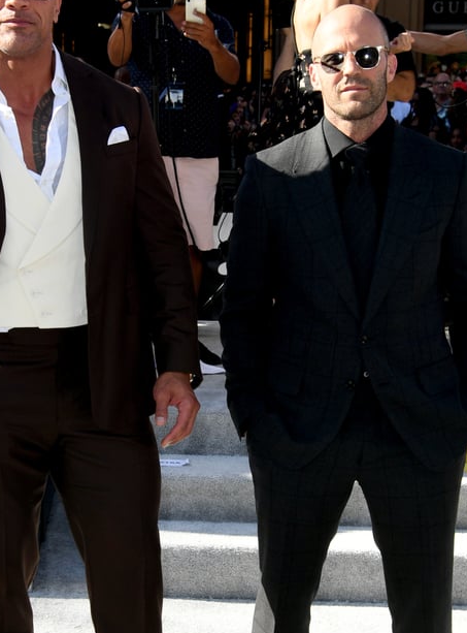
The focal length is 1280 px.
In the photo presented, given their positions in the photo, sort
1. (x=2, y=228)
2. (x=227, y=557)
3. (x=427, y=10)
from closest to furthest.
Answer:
(x=2, y=228) < (x=227, y=557) < (x=427, y=10)

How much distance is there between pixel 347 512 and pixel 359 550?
41cm

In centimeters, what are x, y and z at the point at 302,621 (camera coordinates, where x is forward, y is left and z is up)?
(324, -18, -78)

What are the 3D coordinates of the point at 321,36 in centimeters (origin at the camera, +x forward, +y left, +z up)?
(308, -21, 66)

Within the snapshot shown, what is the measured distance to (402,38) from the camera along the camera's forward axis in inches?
214

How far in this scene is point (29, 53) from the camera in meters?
3.05

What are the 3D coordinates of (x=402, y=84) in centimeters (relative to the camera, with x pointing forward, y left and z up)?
(625, -81, 110)

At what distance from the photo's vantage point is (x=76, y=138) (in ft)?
10.3

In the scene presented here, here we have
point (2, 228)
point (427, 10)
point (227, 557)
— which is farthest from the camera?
point (427, 10)

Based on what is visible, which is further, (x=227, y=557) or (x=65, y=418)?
(x=227, y=557)

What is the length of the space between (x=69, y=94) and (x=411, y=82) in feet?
11.1

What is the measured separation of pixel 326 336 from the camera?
123 inches

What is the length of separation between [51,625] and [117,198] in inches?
80.0

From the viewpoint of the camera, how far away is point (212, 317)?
25.0 ft

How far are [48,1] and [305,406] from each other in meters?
1.14

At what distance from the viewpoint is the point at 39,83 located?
10.4 feet

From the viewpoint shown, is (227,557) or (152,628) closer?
(152,628)

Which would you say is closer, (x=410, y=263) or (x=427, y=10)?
(x=410, y=263)

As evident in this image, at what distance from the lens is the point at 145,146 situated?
10.5 ft

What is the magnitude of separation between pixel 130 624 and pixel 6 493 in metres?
0.45

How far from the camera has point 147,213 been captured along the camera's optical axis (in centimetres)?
319

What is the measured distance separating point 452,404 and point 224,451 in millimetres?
2672

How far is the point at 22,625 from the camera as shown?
3.17 meters
